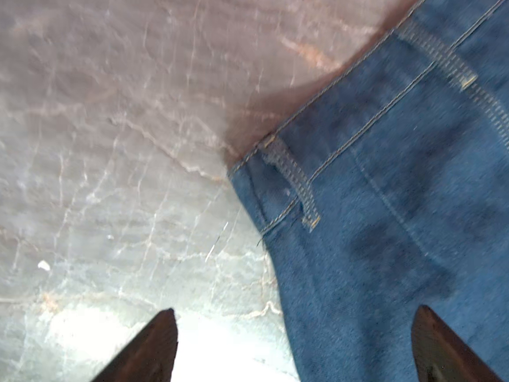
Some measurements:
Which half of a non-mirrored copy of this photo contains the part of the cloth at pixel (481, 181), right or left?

right

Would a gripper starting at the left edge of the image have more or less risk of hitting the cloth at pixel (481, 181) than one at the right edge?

less

